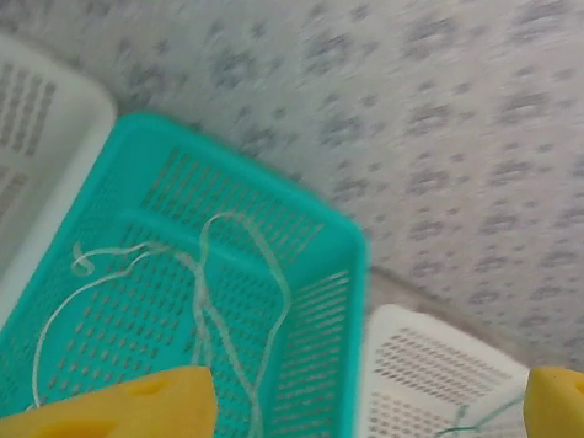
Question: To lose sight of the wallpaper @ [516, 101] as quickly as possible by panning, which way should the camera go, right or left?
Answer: left

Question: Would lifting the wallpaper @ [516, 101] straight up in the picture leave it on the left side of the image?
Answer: no

